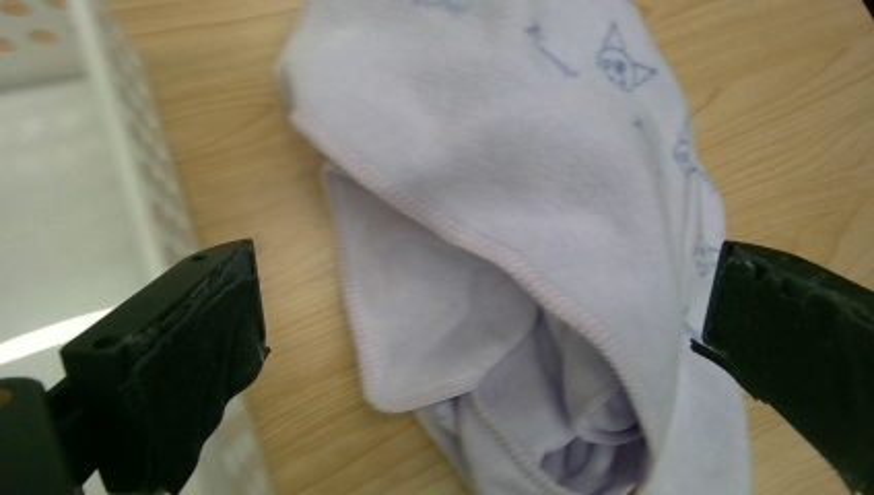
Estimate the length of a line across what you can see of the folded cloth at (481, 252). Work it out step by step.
True size: about 19.2 cm
Edges: (343, 268), (722, 225)
Size in the image = sqrt((722 - 343)^2 + (268 - 225)^2) = 381 px
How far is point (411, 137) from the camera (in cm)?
15.8
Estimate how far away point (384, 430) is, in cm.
19.5
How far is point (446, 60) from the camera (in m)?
0.167
